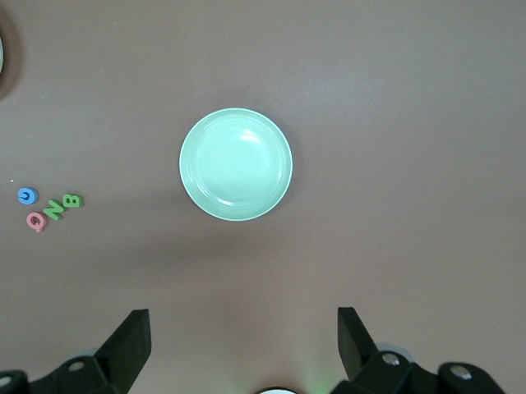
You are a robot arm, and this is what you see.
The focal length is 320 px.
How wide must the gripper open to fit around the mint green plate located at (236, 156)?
0.196 m.
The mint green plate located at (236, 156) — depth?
0.575 m.
